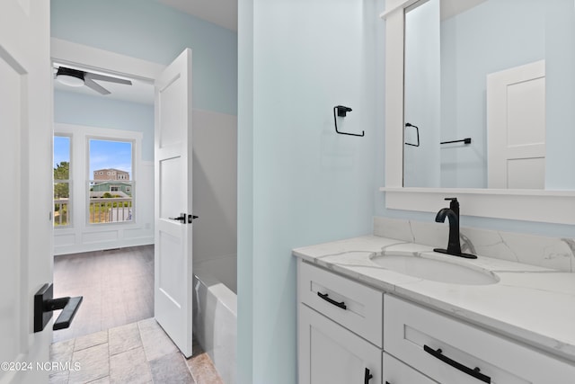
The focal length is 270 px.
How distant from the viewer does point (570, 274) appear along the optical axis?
34.4 inches

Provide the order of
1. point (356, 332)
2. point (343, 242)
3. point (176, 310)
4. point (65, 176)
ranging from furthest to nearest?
1. point (65, 176)
2. point (176, 310)
3. point (343, 242)
4. point (356, 332)

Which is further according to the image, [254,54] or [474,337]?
[254,54]

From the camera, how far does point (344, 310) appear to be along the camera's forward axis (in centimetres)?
95

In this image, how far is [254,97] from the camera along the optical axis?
1138 mm

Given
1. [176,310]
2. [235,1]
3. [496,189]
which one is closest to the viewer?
[496,189]

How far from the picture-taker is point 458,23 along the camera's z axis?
1261 mm

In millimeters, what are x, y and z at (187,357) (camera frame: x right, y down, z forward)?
(-669, 1104, 1802)

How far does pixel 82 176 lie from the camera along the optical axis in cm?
484

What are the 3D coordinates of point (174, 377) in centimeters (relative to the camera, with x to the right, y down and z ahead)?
(-68, 112, 163)

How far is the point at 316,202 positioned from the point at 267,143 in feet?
1.24

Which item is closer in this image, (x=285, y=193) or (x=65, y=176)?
(x=285, y=193)

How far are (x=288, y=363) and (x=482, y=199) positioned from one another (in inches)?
43.0

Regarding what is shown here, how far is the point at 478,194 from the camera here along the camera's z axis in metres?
1.13

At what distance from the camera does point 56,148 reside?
15.0 feet

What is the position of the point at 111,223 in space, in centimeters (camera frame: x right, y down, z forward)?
(-333, 60, 511)

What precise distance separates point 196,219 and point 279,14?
1.80m

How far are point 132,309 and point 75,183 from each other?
137 inches

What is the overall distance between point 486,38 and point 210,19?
2.31m

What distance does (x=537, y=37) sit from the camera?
102cm

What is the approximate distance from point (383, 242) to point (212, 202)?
166 cm

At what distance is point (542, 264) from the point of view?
951 mm

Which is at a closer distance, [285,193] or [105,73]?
[285,193]
